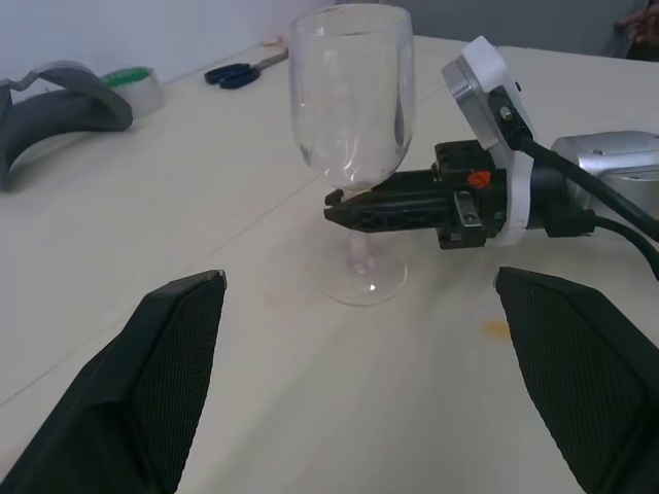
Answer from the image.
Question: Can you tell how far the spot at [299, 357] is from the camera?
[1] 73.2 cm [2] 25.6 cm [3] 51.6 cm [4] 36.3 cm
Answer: 2

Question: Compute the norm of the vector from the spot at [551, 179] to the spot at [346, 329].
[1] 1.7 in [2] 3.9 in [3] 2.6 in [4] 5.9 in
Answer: 4

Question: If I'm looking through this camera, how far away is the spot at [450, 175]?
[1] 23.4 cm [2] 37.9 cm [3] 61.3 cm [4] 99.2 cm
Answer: 1

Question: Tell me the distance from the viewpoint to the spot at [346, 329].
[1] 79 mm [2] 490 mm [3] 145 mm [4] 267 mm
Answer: 4

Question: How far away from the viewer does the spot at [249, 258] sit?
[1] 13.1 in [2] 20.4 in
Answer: 1

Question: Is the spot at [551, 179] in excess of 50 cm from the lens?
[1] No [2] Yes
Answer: 1

